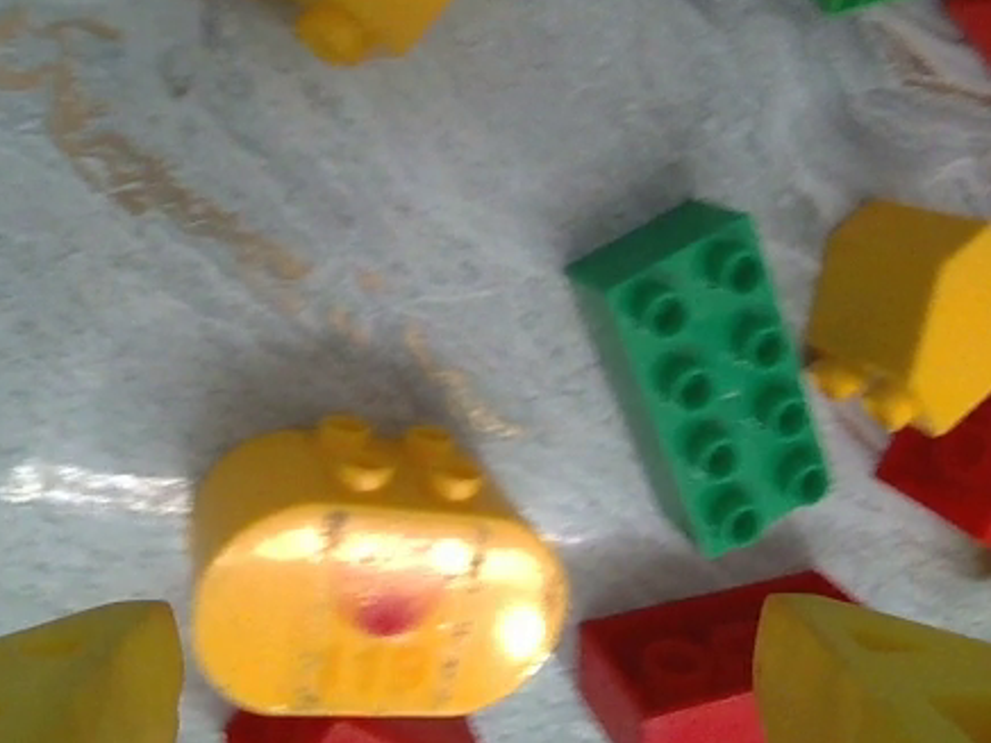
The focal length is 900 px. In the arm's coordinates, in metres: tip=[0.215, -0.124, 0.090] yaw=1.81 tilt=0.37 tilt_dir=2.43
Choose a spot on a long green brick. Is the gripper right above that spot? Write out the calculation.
Long green brick: at (703, 369)
Where the gripper would land: (357, 449)
Offset right in the picture ≈ 0.064 m
Offset up in the picture ≈ 0.008 m
Picture right, in the arm's axes = (cos(yaw), sin(yaw)) = (cos(1.81), sin(1.81)) = (-0.237, 0.972)
Picture up, in the arm's axes = (-sin(yaw), cos(yaw)) = (-0.972, -0.237)
Move = offset right * picture right + offset up * picture up = 0.064 * (-0.237, 0.972) + 0.008 * (-0.972, -0.237) = (-0.023, 0.060) m
Goal = tip + move = (0.215, -0.124) + (-0.023, 0.060) = (0.192, -0.064) m
Distance to move = sqrt((-0.023)^2 + 0.060^2) = 0.064 m
Lined up (within 0.02 m)? 0.064 >= 0.02, so no
